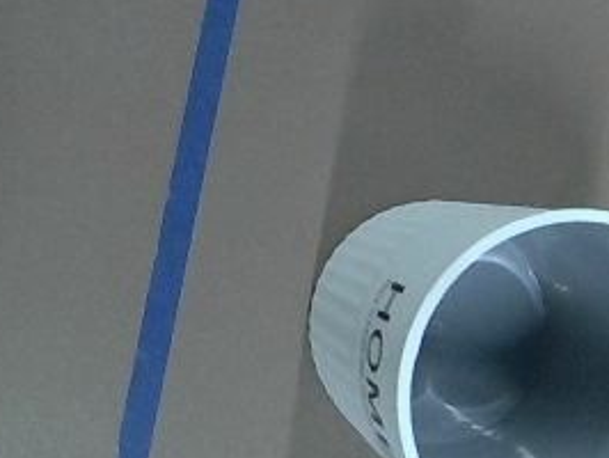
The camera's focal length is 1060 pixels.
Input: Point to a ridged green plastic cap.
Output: No ridged green plastic cap in view.
Input: Where in the image do you see the cup, and how far from the camera (in centimeters)?
Output: (539, 429), 32.3 centimeters
